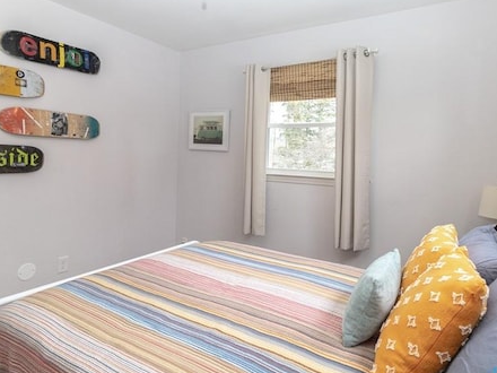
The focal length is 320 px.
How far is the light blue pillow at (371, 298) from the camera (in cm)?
105.9
